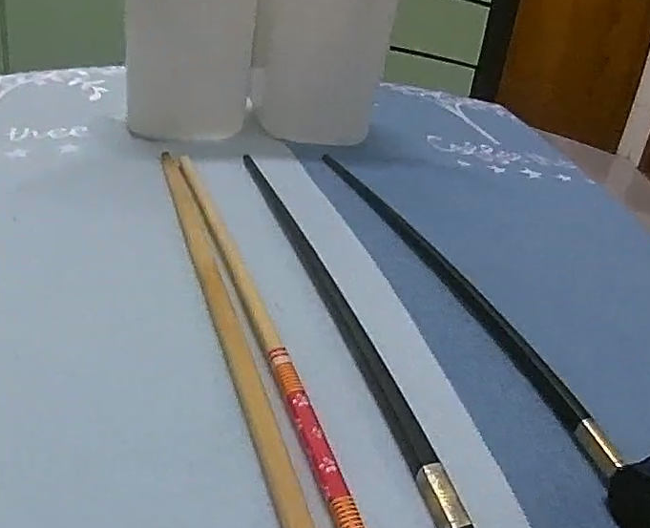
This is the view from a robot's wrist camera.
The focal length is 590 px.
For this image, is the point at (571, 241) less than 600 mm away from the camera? Yep.
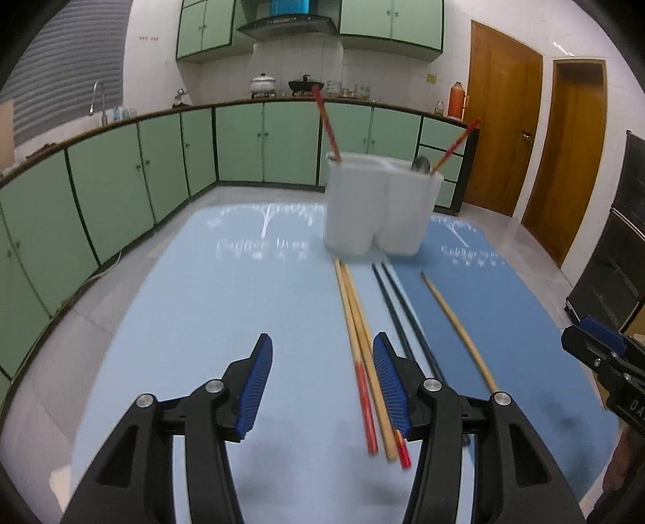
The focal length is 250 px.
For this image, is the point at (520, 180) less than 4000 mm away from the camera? Yep.
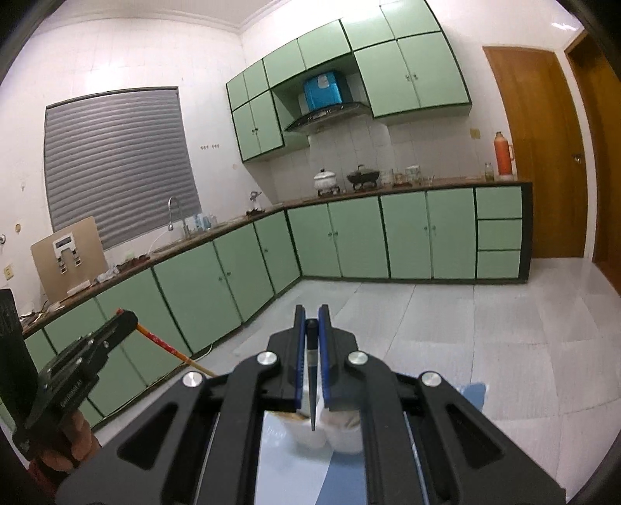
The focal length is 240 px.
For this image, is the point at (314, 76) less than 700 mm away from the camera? Nope.
